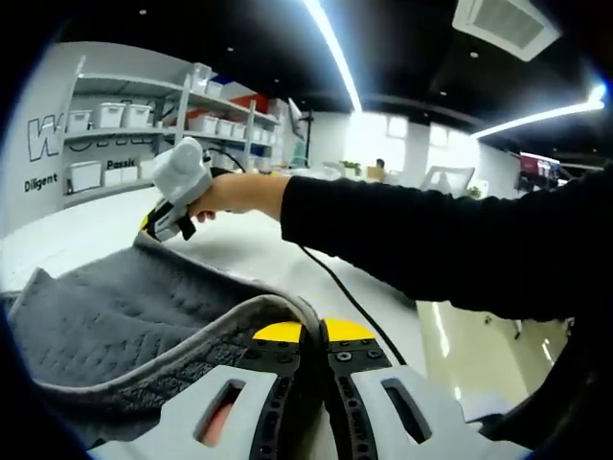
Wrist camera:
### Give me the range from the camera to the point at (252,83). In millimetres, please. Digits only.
3551

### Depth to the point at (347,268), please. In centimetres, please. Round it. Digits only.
32

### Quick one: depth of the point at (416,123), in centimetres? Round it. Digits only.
416

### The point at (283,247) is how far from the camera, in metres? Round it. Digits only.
0.38

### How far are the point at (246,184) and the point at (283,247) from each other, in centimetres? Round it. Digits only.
15

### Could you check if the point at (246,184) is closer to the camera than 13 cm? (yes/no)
no

